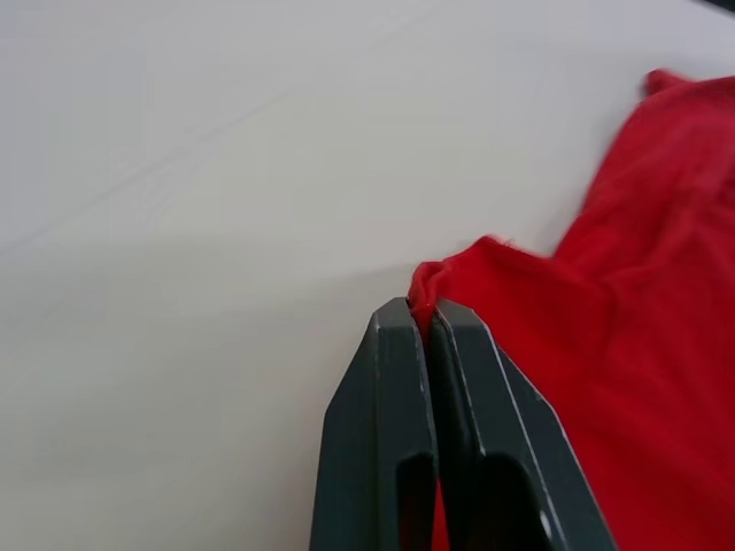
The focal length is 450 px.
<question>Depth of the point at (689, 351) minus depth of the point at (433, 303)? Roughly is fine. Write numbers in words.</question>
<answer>fifty-seven millimetres</answer>
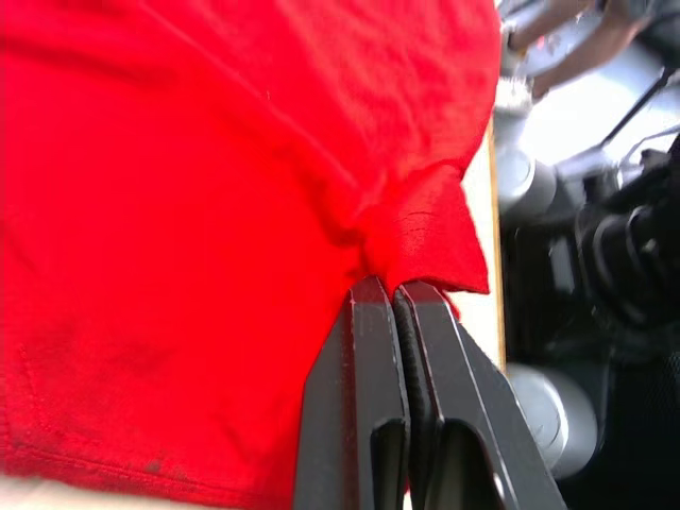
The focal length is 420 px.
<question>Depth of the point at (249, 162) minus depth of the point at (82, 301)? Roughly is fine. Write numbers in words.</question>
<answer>twenty-five millimetres</answer>
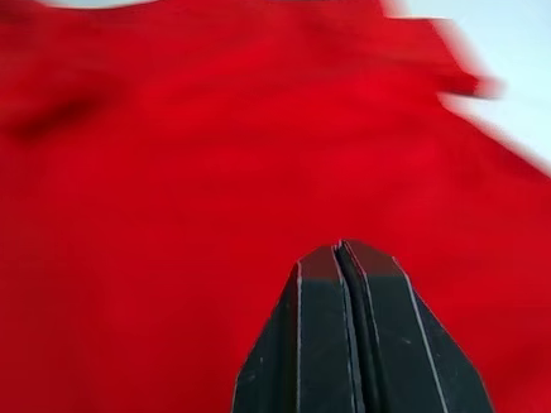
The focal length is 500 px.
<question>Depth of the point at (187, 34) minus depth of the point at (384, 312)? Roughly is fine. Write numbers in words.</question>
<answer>two hundred fifty-four millimetres</answer>
